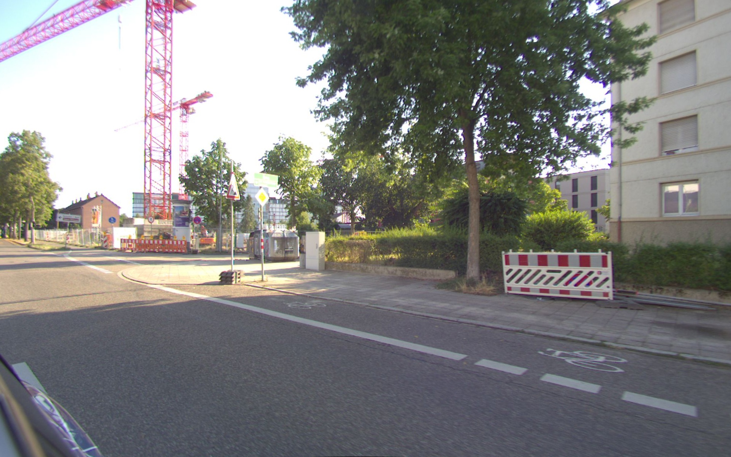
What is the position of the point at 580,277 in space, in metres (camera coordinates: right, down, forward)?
(5.04, 1.11, 8.67)

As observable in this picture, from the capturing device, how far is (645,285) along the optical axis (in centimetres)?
814

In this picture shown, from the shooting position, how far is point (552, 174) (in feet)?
34.1

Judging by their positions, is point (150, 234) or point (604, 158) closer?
point (604, 158)

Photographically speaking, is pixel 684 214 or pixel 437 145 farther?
pixel 684 214

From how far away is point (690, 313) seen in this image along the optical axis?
23.2 feet

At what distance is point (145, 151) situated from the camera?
1539 inches

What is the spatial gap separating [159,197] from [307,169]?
20.8m

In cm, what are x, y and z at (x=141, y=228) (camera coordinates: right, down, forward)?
(-2122, 10, 3698)

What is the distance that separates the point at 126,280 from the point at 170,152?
31.2 m

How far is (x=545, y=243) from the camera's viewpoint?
79.8 feet

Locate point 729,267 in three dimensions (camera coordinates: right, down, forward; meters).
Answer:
(7.21, 0.77, 7.41)

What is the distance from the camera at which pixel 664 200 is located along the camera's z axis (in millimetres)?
19122

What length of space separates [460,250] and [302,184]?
16591 millimetres

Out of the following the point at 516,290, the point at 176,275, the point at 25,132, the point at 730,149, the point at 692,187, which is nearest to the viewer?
the point at 516,290

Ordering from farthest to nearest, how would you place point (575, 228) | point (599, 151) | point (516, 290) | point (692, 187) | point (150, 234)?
point (150, 234), point (575, 228), point (692, 187), point (599, 151), point (516, 290)

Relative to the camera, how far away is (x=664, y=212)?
1911 centimetres

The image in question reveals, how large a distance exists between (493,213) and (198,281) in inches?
426

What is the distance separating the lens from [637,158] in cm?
2003

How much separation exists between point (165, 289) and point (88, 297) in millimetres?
1602

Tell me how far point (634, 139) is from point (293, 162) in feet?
60.2

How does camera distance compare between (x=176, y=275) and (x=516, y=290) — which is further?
(x=176, y=275)

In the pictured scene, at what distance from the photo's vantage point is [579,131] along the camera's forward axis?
10.6m
